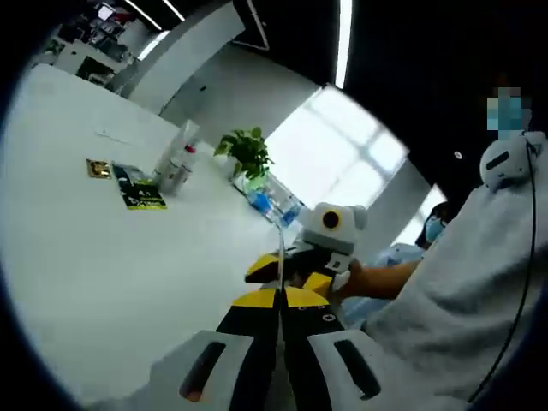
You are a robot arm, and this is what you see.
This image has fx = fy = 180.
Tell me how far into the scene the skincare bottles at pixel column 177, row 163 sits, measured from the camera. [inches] Somewhere near 15.1 in.
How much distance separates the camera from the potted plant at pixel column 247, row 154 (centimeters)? That's 111.8 cm.
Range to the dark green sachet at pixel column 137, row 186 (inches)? It's roughly 12.4 in from the lens.
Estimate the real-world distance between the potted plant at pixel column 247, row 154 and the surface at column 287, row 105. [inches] My estimate is 74.2 in.
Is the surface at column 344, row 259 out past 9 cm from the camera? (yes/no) Yes.
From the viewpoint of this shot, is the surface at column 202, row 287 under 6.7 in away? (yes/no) No.
